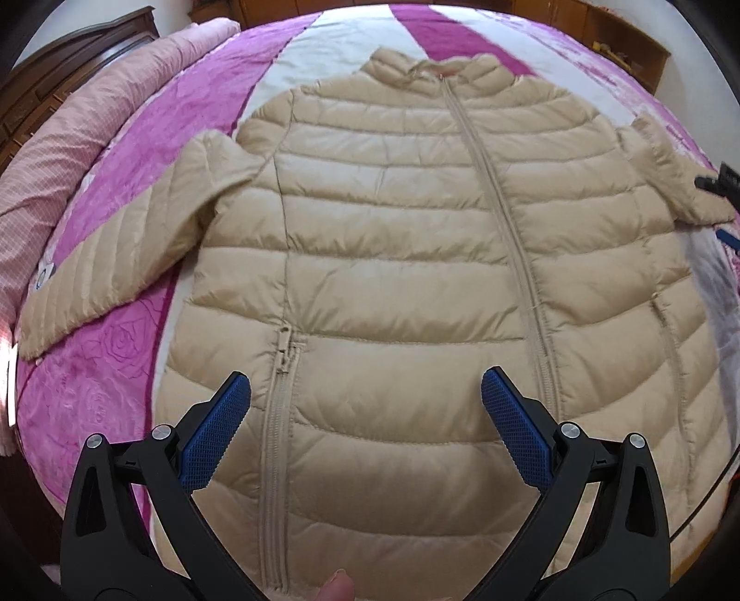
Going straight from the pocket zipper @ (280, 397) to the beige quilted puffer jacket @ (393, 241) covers 10.4cm.
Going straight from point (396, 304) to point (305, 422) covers 7.3cm.
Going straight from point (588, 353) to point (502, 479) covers 7.9cm.
